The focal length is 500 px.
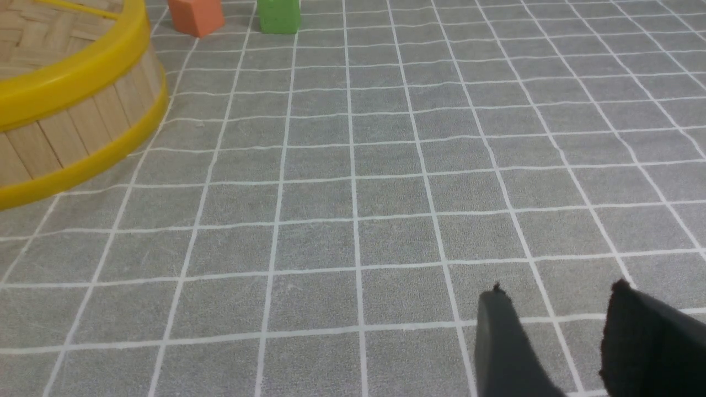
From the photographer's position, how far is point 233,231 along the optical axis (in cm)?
30.6

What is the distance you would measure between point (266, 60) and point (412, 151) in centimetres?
19.0

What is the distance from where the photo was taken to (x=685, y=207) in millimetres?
311

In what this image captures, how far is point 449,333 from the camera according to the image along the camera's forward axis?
0.250m

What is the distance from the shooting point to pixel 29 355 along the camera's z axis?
0.809ft

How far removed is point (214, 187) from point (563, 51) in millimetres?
339

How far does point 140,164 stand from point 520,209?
261 mm

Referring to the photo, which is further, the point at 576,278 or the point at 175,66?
the point at 175,66

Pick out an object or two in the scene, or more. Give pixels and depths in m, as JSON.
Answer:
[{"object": "basket", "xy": [72, 126], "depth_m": 0.313}]

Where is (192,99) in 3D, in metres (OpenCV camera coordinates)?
(-0.142, -0.090, 0.418)

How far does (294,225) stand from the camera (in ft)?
1.013

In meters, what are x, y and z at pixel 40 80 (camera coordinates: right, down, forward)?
(-0.188, -0.074, 0.293)

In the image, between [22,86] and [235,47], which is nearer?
[22,86]

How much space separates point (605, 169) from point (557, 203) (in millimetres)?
52

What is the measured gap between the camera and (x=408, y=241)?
0.971 feet

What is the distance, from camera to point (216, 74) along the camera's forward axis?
1.471ft

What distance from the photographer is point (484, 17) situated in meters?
0.522

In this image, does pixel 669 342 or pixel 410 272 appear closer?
pixel 669 342
